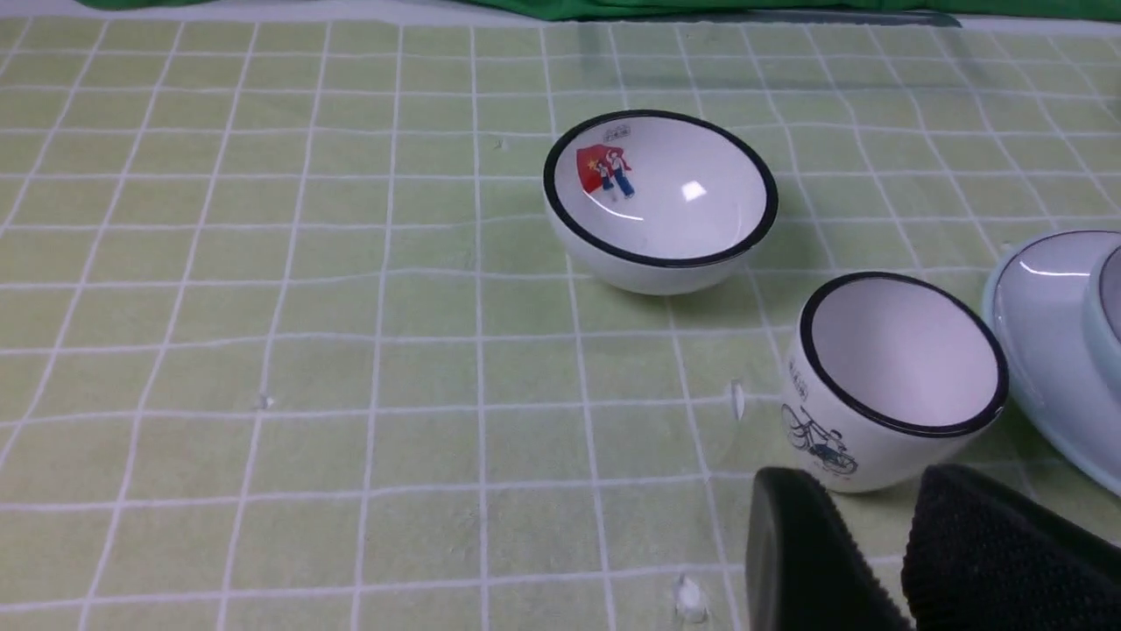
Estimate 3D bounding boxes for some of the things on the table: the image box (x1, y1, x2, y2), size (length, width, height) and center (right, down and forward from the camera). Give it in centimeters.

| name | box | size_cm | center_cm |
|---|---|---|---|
| white bowl | [543, 110, 778, 295] | [10.8, 10.7, 5.1] | [4.5, -4.7, 39.5] |

